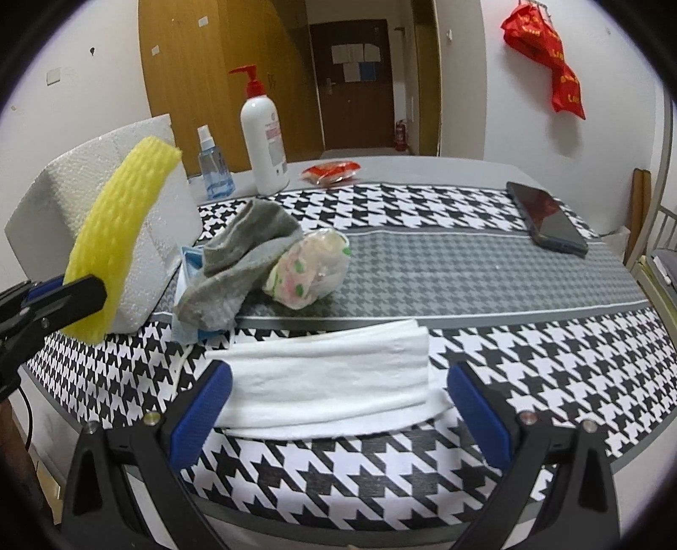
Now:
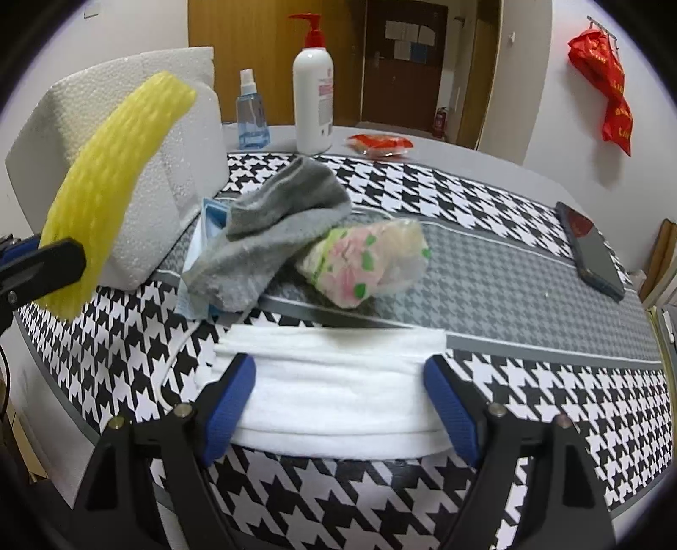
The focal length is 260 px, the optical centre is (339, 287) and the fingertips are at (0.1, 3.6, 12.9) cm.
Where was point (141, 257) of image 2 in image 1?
[137, 303]
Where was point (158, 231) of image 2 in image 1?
[149, 280]
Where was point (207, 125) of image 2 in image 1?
[175, 184]
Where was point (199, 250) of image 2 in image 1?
[184, 288]
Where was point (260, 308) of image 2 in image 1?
[238, 327]
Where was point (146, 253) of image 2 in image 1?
[141, 299]
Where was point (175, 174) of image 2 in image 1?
[155, 231]
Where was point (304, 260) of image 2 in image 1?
[266, 282]
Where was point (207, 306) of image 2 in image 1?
[196, 331]
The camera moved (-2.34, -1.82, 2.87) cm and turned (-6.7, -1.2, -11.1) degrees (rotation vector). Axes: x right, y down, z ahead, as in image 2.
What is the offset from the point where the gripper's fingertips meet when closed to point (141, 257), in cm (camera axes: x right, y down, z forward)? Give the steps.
Match in image 1: (137, 303)
Lens distortion: large, but it has little effect on this depth
Corrected for the turn = (137, 303) rotated by (6.7, 1.2, 11.1) degrees = (148, 234)
Shift in y = 234 - 257 = -23 px
Pixels from centre = 234 - 287 = -53 px
Depth = (focal length × move down - pixels from centre × move ahead) / shift = (260 × (-1.82) - (-53) × 2.87) / (-23) = (-473.2 - (-152.11)) / (-23) = -321.09 / (-23) = 14.0 cm
Right of the camera ≈ -13.7 cm
Down from the camera ≈ -2.1 cm
Offset = (right, down, depth) - fingertips = (-13.7, -2.1, 14.0) - (0.1, 3.6, 12.9) = (-13.8, -5.7, 1.1) cm
Would closing now pinch that exact spot? no
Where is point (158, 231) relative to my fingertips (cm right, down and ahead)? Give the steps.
Match in image 1: (149, 280)
Lens distortion: large, but it has little effect on this depth
Corrected for the turn = (149, 280) rotated by (6.7, 1.2, 11.1) degrees = (162, 214)
Shift in y = 214 - 231 = -17 px
Pixels from centre = 214 - 287 = -73 px
Depth = (focal length × move down - pixels from centre × move ahead) / shift = (260 × (-1.82) - (-73) × 2.87) / (-17) = (-473.2 - (-209.51)) / (-17) = -263.69 / (-17) = 15.5 cm
Right of the camera ≈ -13.4 cm
Down from the camera ≈ -4.2 cm
Offset = (right, down, depth) - fingertips = (-13.4, -4.2, 15.5) - (0.1, 3.6, 12.9) = (-13.5, -7.8, 2.6) cm
Would closing now pinch that exact spot? no
